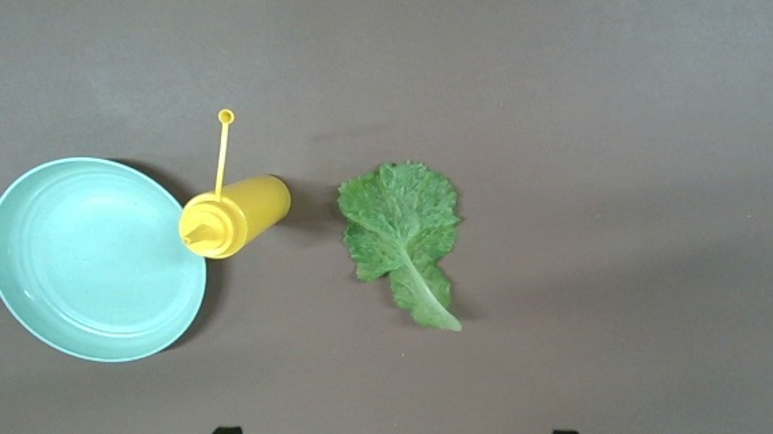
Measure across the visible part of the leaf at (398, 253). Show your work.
Physical span ~ 13.5 cm
Edges: (398, 164), (399, 305)
Span in pixels = sqrt((399 - 398)**2 + (305 - 164)**2) = 141 px
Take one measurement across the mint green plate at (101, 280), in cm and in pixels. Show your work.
Physical span ~ 19.6 cm
Edges: (103, 160), (103, 361)
Span in pixels = 361 - 160 = 201 px
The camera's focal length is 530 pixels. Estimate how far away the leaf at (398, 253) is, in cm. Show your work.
Depth = focal length * physical span / span in pixels = 530 * 13.5 / 141 = 50.7 cm
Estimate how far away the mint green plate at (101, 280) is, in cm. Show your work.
Depth = focal length * physical span / span in pixels = 530 * 19.6 / 201 = 51.7 cm
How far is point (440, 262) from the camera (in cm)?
52.8
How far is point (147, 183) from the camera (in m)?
0.477
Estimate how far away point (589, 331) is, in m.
0.549
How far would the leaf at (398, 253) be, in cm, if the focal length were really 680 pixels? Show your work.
Depth = focal length * physical span / span in pixels = 680 * 13.5 / 141 = 65.1 cm
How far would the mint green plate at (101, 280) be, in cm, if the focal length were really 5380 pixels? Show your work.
Depth = focal length * physical span / span in pixels = 5380 * 19.6 / 201 = 524.6 cm
